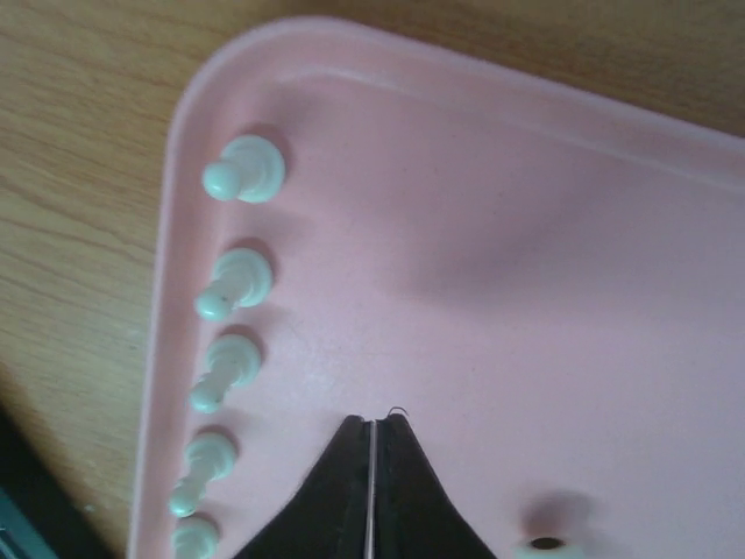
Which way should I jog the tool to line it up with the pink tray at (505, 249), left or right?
Going by the photo, right.
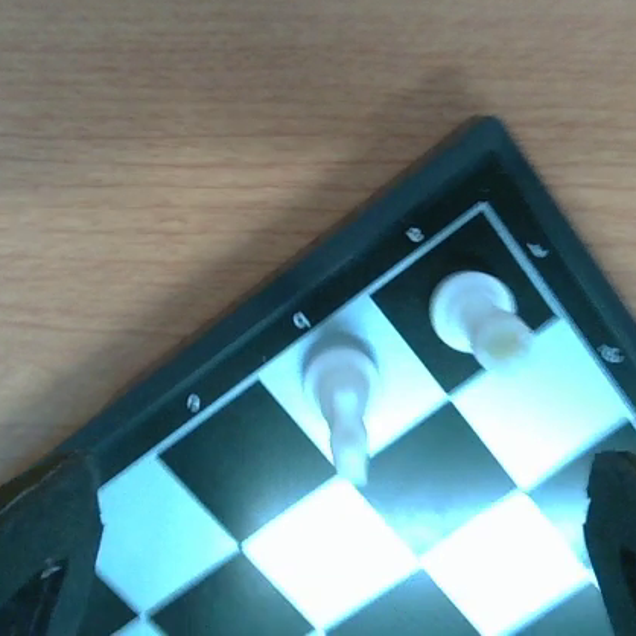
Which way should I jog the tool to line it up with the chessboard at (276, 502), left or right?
Going by the photo, left.
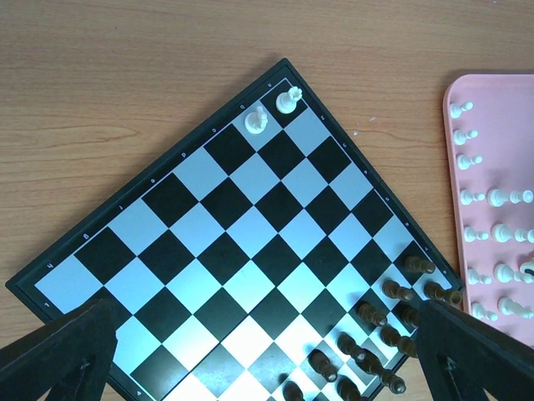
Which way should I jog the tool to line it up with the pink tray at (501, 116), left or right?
Going by the photo, right.
